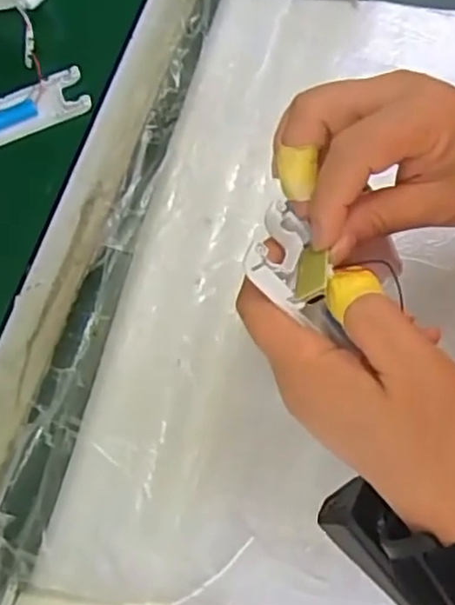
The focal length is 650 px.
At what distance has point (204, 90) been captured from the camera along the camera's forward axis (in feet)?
1.736

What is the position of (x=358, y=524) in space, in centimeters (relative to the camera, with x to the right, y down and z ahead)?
(5.9, 9.9, 29.4)

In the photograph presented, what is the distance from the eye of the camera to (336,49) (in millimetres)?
526

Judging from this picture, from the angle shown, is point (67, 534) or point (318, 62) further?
point (318, 62)

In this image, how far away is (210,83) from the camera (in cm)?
53.0

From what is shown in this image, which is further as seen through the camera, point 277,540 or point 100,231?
point 100,231

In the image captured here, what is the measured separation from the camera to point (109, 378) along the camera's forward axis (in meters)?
0.499

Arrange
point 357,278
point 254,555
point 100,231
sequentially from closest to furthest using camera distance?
point 357,278, point 254,555, point 100,231

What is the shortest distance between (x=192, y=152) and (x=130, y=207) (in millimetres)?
67

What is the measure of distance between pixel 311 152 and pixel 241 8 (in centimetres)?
34.2

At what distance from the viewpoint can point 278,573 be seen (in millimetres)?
463

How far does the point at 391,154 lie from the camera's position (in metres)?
0.247

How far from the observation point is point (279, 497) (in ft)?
1.567

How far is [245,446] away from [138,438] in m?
0.078

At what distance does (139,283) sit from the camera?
50.7 centimetres

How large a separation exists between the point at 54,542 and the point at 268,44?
42.1 cm

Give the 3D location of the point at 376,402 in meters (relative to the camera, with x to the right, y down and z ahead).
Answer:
(0.055, 0.037, 0.239)

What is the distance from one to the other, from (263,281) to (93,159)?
0.325 m

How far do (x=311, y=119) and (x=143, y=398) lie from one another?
0.289m

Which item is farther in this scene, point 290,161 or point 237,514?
point 237,514

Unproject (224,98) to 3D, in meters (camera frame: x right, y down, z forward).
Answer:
(-0.002, -0.168, 0.527)

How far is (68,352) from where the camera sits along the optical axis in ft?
1.651

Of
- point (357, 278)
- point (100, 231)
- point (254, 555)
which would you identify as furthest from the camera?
point (100, 231)
